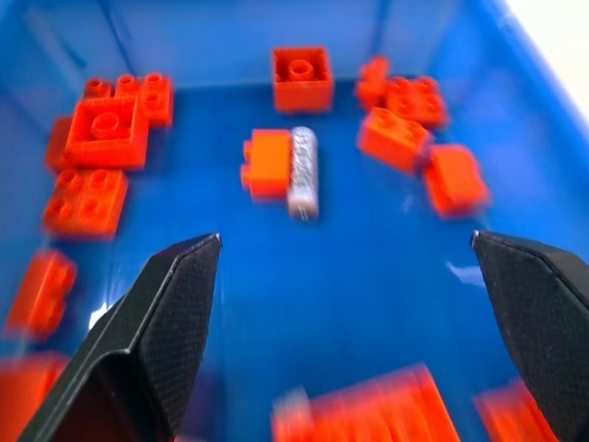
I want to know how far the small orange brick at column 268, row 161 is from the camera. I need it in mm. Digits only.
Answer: 176
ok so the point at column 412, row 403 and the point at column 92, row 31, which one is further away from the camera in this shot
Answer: point at column 92, row 31
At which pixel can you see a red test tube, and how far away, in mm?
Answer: not in this picture
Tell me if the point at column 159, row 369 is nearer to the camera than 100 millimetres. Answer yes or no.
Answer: yes
